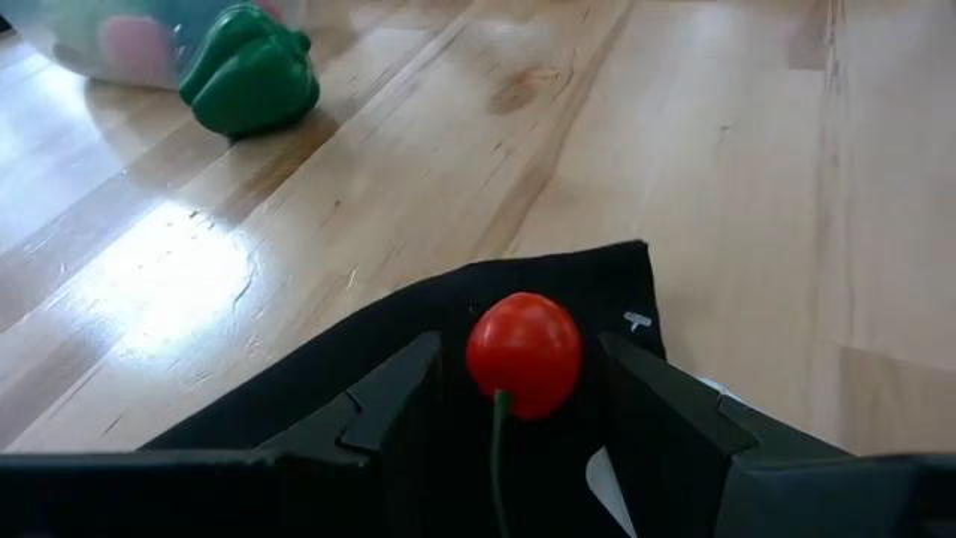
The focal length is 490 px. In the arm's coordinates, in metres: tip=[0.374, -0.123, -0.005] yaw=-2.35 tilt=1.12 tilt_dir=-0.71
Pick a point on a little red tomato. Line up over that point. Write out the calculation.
Little red tomato: at (525, 354)
Going straight down, the gripper lands at: (526, 358)
Gap right in the image ~ 0.000 m
Gap up in the image ~ -0.010 m
Image right, in the arm's axes = (cos(yaw), sin(yaw)) = (cos(-2.35), sin(-2.35)) = (-0.703, -0.711)
Image up, in the arm's axes = (-sin(yaw), cos(yaw)) = (0.711, -0.703)
Move = gap right * image right + gap up * image up = 0.000 * (-0.703, -0.711) + (-0.010) * (0.711, -0.703) = (-0.007, 0.007) m
Target = tip + move = (0.374, -0.123) + (-0.007, 0.007) = (0.367, -0.116) m
Length of the move = sqrt((-0.007)**2 + 0.007**2) = 0.010 m
Lined up before moving (within 0.02 m)? 0.010 < 0.02, so yes
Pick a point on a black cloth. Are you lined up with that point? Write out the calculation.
Black cloth: at (374, 336)
Going straight down, the gripper lands at: (526, 358)
Gap right in the image ~ -0.037 m
Gap up in the image ~ 0.009 m
Image right, in the arm's axes = (cos(yaw), sin(yaw)) = (cos(-2.35), sin(-2.35)) = (-0.703, -0.711)
Image up, in the arm's axes = (-sin(yaw), cos(yaw)) = (0.711, -0.703)
Move = gap right * image right + gap up * image up = -0.037 * (-0.703, -0.711) + 0.009 * (0.711, -0.703) = (0.032, 0.020) m
Target = tip + move = (0.374, -0.123) + (0.032, 0.020) = (0.406, -0.103) m
Length of the move = sqrt(0.032**2 + 0.020**2) = 0.038 m
Lined up (within 0.02 m)? 0.038 >= 0.02, so no
